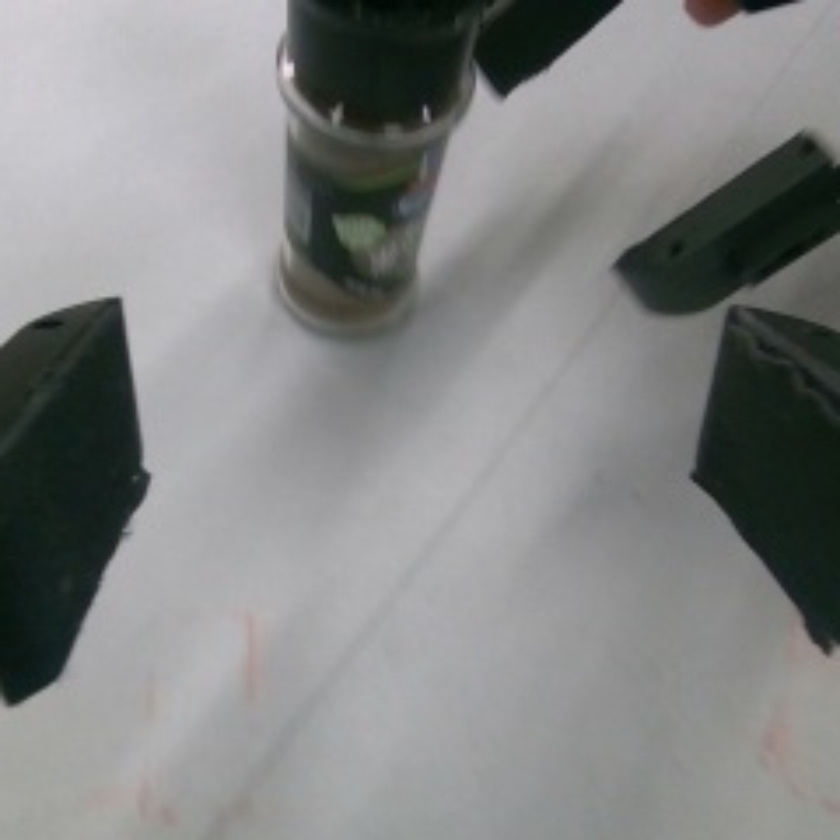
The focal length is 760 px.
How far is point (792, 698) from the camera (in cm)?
18.7
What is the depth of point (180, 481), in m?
0.195
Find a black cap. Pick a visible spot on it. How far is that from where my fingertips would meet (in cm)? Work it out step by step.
Where the fingertips would meet: at (408, 387), depth ≈ 10.8 cm
Black cap: at (376, 50), depth ≈ 13.6 cm
Ahead = object depth − fingertip depth = 13.6 − 10.8 = 2.8 cm
Right of the fingertips ≈ -0.4 cm
Down from the fingertips ≈ -6.2 cm
Total distance = √(ahead² + right² + down²) = √(2.8² + (-0.4)² + (-6.2)²) = 6.8 cm
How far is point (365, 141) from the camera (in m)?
0.154
